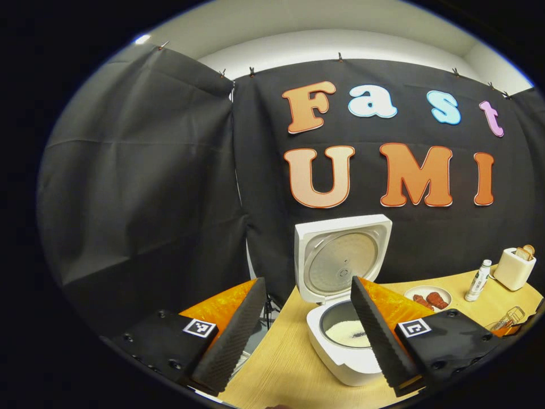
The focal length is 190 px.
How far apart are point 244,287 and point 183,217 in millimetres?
604

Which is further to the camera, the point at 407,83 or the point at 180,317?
the point at 407,83

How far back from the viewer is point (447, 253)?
529mm

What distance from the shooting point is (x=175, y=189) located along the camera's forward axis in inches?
24.27

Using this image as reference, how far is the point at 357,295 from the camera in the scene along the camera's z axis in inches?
4.43

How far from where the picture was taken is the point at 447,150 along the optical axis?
0.482 meters

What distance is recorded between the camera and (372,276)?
15.40 inches

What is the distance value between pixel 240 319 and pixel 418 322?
102 mm

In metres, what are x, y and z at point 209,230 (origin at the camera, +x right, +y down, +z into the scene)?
(-0.282, 0.126, 0.760)

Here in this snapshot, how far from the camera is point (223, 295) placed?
119mm

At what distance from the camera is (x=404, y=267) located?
642 mm

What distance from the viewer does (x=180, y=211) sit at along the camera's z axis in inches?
24.97

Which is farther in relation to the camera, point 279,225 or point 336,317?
point 279,225

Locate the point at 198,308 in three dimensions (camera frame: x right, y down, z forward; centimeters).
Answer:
(-5.4, 7.7, 9.7)

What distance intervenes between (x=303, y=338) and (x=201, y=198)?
694 millimetres

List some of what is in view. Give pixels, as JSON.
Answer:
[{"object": "white rice cooker", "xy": [344, 363]}]

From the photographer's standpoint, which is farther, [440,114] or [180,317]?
[440,114]

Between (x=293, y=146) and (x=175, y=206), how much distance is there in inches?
23.34
